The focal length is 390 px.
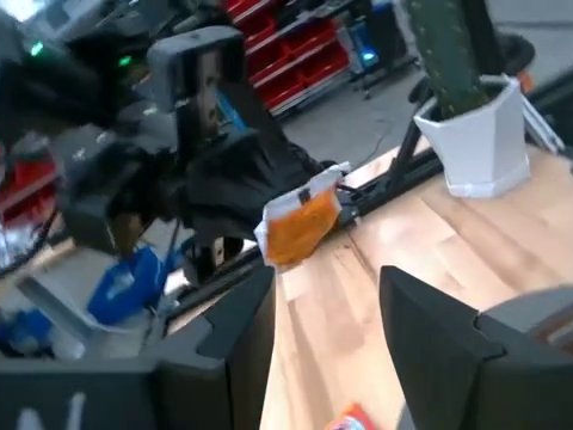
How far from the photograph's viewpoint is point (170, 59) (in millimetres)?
182

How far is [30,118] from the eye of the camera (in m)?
0.230

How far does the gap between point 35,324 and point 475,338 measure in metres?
3.707

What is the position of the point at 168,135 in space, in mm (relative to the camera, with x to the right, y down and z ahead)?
(-70, -47, 233)

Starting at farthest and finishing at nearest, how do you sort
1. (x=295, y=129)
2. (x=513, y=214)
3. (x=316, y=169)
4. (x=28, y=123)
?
(x=295, y=129) → (x=316, y=169) → (x=513, y=214) → (x=28, y=123)

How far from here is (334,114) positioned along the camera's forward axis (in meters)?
4.058

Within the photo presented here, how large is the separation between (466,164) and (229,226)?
17.55 inches

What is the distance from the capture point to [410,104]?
129.02 inches

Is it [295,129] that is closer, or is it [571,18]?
[571,18]

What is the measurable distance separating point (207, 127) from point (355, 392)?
352 mm

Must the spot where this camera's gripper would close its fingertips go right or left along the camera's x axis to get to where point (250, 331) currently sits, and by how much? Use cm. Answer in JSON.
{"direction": "left", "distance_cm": 1.9}

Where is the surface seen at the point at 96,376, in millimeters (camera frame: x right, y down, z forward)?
(-17, 15, 35)

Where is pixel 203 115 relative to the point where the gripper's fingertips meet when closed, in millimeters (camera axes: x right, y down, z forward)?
(-59, -76, 111)

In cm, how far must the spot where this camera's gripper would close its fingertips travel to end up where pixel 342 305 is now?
46.7

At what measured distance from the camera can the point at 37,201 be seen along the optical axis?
4434mm

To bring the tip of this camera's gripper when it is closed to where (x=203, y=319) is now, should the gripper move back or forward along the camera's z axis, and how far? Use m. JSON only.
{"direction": "back", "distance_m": 0.036}

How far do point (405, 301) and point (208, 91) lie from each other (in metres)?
0.170

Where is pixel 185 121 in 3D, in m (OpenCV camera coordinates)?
(-0.057, -0.053, 0.219)

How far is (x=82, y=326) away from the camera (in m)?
2.844

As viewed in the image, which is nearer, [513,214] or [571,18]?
[513,214]

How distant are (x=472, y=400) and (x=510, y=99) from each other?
555 millimetres

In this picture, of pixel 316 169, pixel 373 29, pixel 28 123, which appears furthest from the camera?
pixel 373 29

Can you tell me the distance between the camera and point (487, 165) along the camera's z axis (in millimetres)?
546

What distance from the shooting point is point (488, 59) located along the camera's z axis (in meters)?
0.592

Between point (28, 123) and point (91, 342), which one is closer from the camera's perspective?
point (28, 123)

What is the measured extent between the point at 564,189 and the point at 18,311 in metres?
3.676

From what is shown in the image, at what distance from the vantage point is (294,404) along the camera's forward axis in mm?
466
